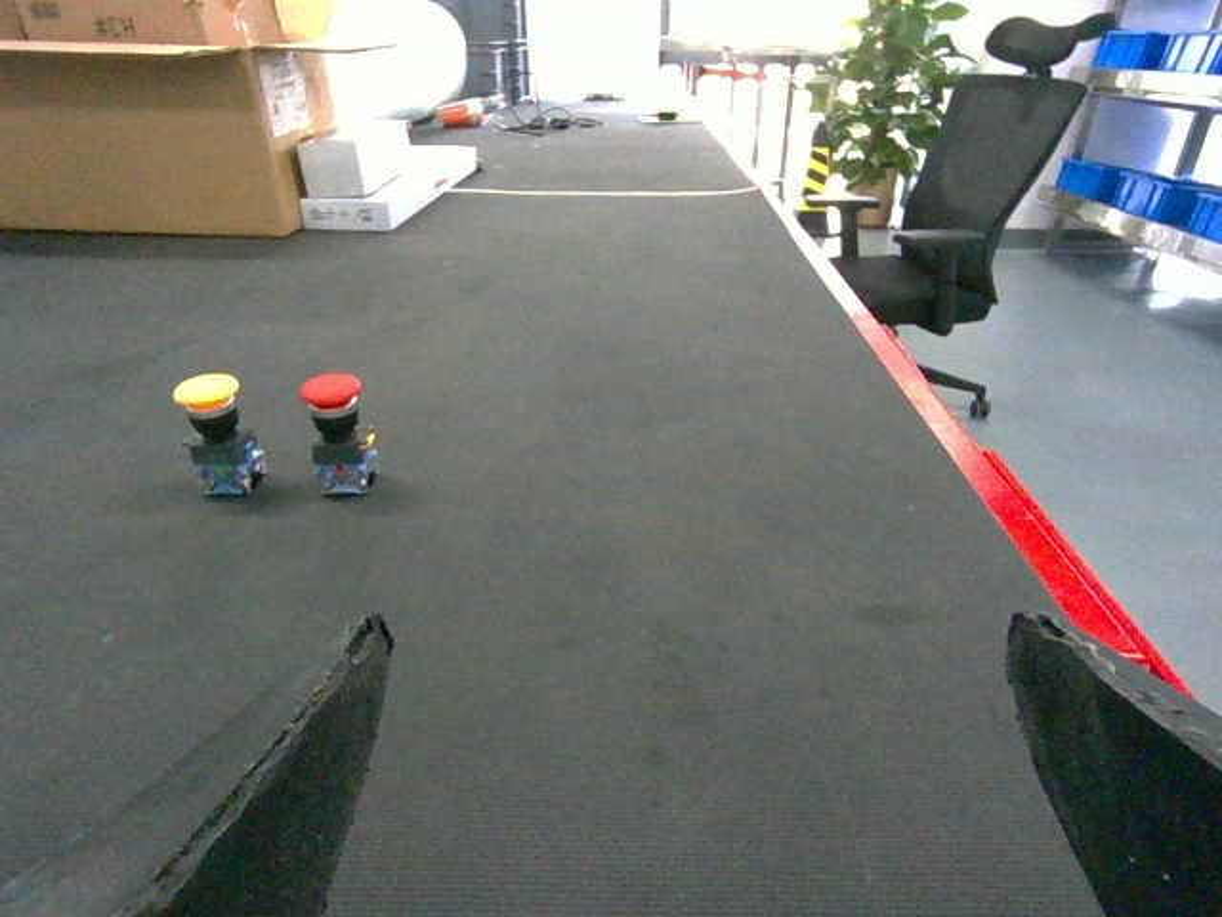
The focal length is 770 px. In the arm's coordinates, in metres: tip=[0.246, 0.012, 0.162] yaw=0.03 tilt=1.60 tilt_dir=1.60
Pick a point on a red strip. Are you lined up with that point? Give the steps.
Red strip: pixel (1072, 581)
Spot straight below the gripper: below the picture
Offset right in the picture ≈ 0.258 m
Offset up in the picture ≈ 0.300 m
Picture right, in the arm's axes = (cos(yaw), sin(yaw)) = (cos(0.03), sin(0.03)) = (1.000, 0.030)
Picture up, in the arm's axes = (-sin(yaw), cos(yaw)) = (-0.030, 1.000)
Move = offset right * picture right + offset up * picture up = 0.258 * (1.000, 0.030) + 0.300 * (-0.030, 1.000) = (0.249, 0.308) m
Target = tip + move = (0.246, 0.012) + (0.249, 0.308) = (0.495, 0.320) m
Length of the move = sqrt(0.249^2 + 0.308^2) = 0.396 m
Lined up (within 0.02 m)? 0.396 >= 0.02, so no
